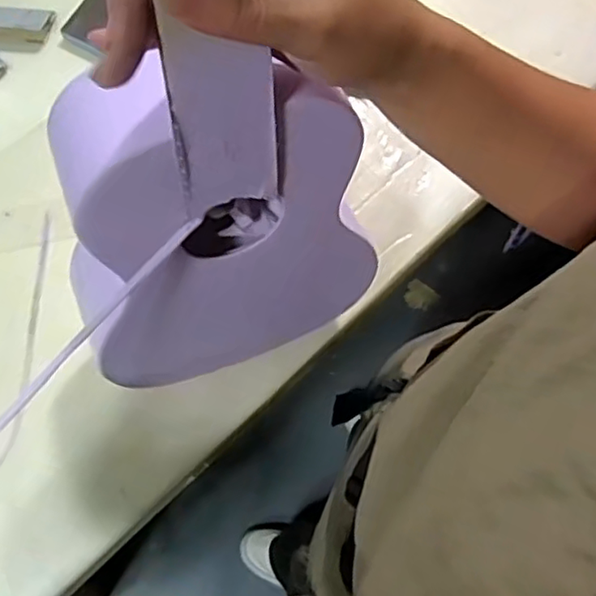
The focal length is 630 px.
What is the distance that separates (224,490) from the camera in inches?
44.89

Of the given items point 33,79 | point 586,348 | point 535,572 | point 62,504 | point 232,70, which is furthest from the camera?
point 33,79

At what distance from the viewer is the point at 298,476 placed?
1.162 metres

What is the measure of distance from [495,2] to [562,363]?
0.541 metres

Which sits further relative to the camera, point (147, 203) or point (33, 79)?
point (33, 79)

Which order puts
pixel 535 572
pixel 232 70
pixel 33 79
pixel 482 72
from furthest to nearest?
pixel 33 79, pixel 482 72, pixel 232 70, pixel 535 572

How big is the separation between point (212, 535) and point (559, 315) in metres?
1.061

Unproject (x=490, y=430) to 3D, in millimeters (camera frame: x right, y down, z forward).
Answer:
(64, 44, 215)

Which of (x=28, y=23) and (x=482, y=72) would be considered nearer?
(x=482, y=72)

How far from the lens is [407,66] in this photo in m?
0.252

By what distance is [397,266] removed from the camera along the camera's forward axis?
541 millimetres

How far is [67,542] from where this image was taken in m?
0.472

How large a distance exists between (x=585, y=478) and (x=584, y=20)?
0.593 meters

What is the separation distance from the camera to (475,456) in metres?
0.216

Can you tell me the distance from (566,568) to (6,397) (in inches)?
17.36

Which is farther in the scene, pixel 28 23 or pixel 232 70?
pixel 28 23

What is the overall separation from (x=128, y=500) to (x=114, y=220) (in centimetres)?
28.0

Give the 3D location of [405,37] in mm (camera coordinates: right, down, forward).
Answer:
(42, -103, 243)

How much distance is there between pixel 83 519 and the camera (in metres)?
0.480

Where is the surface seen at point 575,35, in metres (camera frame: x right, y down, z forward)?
(0.274, -0.261, 0.619)

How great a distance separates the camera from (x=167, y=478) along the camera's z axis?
500 mm

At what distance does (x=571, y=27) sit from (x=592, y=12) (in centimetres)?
2.8

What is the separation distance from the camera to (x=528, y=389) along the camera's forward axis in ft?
0.687
